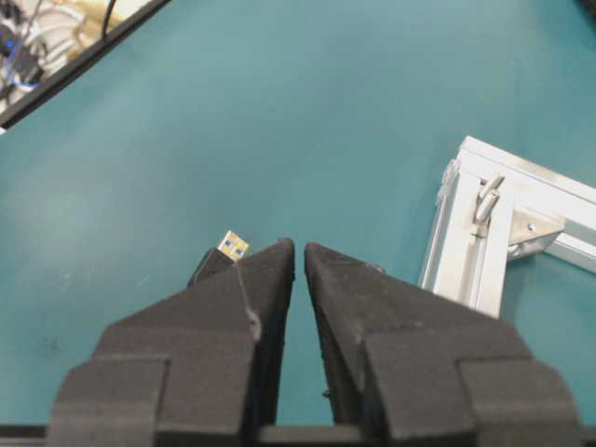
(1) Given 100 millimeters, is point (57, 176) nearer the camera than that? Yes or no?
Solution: No
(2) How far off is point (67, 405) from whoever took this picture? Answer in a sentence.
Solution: The photo places point (67, 405) at a depth of 64 millimeters.
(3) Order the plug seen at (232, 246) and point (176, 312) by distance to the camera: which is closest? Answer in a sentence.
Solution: Between the plug seen at (232, 246) and point (176, 312), the one closer to the camera is point (176, 312).
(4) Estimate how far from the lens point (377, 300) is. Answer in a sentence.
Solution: From where the picture was taken, point (377, 300) is about 91 millimeters away.
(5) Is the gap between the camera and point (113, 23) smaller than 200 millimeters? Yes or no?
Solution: No
